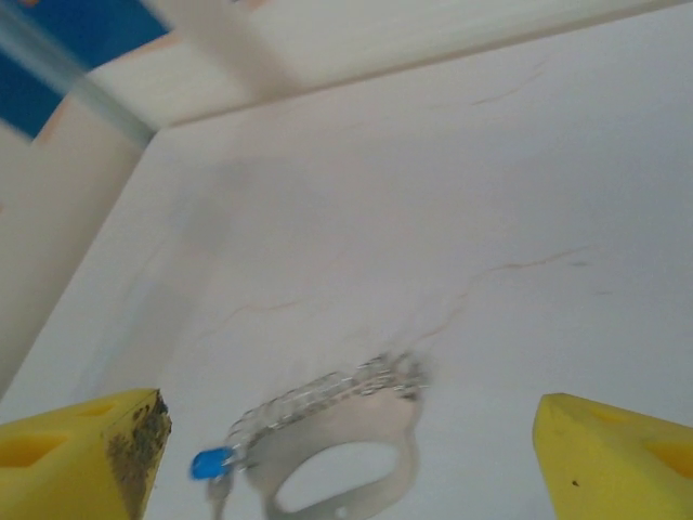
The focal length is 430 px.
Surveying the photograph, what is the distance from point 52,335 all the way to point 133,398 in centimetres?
65.5

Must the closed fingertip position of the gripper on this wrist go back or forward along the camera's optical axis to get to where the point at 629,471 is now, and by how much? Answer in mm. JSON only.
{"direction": "back", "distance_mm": 29}

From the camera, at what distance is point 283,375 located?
357mm

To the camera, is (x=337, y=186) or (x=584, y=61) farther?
(x=337, y=186)

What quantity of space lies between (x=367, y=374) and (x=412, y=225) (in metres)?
0.128

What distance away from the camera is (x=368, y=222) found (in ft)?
1.268

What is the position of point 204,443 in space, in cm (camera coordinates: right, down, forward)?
(-12.2, 15.9, 36.7)

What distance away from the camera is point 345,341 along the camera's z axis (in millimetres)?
340

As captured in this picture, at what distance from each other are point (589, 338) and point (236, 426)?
0.905 ft

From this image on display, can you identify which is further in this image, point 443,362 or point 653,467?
point 443,362

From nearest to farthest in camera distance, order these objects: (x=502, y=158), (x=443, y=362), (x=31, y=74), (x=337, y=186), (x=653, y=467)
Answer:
(x=653, y=467), (x=443, y=362), (x=502, y=158), (x=337, y=186), (x=31, y=74)

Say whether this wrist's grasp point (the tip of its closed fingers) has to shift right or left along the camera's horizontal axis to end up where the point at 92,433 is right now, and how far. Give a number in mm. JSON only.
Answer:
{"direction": "left", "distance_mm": 44}

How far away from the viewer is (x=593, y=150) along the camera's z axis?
0.304 meters

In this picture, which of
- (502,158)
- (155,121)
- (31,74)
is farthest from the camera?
(155,121)

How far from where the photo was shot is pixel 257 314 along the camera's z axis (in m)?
0.408

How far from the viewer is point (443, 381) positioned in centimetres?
28.3

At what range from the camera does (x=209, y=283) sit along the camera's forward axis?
18.51 inches

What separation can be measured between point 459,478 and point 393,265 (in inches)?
6.36

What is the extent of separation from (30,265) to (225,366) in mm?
486

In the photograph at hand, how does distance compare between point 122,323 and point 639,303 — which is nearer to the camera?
point 639,303

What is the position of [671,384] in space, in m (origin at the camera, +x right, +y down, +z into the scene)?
(0.171, 0.065, 0.220)

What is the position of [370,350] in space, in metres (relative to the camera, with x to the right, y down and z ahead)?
(0.020, 0.069, 0.324)

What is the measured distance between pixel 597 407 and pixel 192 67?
2.162ft

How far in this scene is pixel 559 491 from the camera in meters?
0.085

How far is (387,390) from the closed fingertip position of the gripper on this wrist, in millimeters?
218

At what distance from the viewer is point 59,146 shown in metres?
0.699

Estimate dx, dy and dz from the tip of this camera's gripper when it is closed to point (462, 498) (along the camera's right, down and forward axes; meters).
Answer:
(0.067, 0.105, 0.151)
